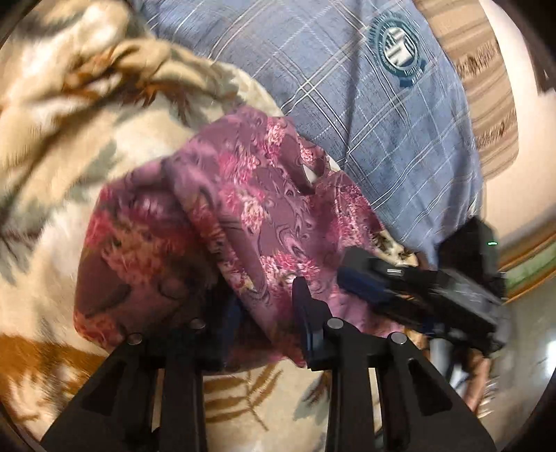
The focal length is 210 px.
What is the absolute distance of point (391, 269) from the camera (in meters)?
0.120

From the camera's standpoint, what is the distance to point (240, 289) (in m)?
0.090

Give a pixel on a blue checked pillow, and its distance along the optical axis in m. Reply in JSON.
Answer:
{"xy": [365, 104], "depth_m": 0.295}

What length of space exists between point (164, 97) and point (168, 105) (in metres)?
0.017

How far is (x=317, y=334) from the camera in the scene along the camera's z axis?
71mm

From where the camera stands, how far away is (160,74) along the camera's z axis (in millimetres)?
136

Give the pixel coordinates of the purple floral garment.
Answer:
(215, 208)

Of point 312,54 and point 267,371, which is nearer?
point 267,371

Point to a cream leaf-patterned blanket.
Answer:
[70,138]

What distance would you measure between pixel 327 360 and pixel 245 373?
9.6 centimetres

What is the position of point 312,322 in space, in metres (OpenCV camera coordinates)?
(0.017, 0.037, 0.077)

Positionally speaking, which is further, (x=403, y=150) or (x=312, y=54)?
(x=403, y=150)

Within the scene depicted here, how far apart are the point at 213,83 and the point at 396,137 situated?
13.63 inches

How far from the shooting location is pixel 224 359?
0.060 m

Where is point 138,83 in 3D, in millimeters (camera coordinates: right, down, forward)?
(-111, -123, 126)

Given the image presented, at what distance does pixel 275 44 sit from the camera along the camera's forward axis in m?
0.226

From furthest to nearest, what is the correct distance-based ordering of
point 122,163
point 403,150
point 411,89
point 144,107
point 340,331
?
point 403,150 > point 411,89 > point 144,107 > point 122,163 > point 340,331

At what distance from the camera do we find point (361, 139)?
0.336 metres

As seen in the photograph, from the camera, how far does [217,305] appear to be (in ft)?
0.278

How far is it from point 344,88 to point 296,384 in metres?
0.399
